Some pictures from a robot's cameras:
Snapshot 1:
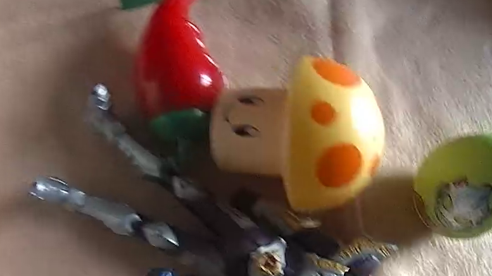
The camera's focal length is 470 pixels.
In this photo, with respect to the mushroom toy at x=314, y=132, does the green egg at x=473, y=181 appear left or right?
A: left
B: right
B
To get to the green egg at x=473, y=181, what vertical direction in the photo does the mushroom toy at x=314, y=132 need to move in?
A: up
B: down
B
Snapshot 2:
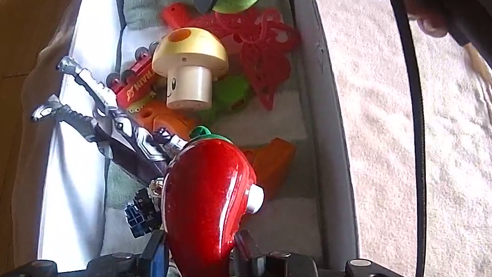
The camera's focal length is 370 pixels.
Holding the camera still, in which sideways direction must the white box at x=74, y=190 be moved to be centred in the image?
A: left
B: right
B
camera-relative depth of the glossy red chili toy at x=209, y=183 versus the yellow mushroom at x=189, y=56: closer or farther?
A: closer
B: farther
A
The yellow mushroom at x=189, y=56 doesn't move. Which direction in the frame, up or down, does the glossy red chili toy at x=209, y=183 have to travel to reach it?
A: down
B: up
B
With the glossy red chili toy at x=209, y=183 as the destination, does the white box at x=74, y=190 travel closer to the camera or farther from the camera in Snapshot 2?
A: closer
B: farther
A
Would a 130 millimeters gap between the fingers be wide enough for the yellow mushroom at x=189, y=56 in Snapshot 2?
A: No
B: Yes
B
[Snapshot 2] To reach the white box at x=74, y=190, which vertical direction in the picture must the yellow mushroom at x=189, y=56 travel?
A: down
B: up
A
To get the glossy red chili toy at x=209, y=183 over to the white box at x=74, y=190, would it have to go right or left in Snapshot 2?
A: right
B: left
B
